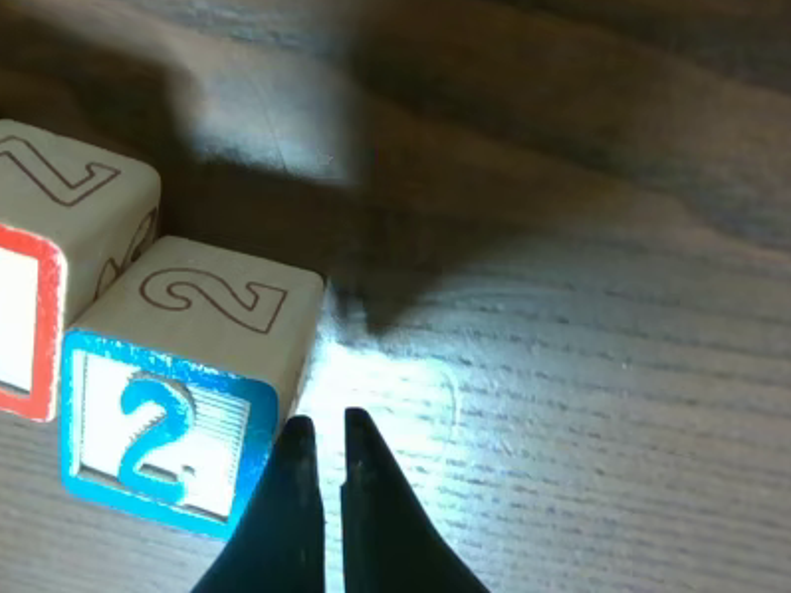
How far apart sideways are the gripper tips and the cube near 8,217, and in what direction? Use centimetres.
left: 3.7
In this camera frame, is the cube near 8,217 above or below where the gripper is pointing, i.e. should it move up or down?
up
